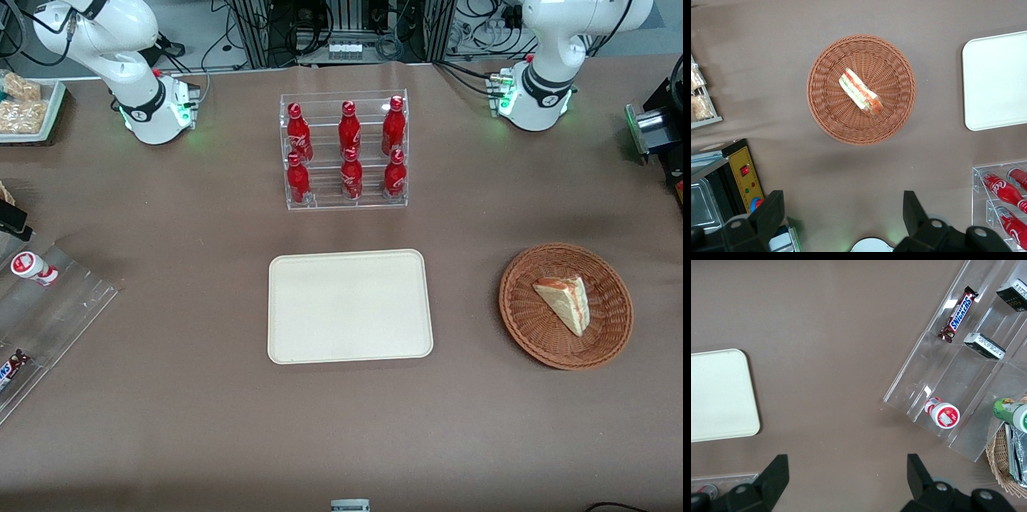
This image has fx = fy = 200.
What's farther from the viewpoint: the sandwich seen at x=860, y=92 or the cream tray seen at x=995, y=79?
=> The cream tray
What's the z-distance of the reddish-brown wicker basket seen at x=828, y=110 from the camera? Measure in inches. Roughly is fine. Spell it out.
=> Twenty-three inches
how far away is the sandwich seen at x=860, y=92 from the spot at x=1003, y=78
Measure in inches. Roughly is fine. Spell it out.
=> Seventeen inches
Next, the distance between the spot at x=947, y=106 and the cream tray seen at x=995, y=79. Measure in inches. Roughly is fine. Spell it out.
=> Six inches
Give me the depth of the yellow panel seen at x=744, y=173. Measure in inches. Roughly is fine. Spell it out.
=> Twenty-three inches
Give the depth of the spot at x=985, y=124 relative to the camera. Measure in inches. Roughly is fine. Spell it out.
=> Twenty-four inches
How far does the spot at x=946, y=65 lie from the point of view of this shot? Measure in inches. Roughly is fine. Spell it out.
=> Twenty-three inches
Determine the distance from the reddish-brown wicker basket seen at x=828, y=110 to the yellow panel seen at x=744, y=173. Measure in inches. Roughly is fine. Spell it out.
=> Twelve inches
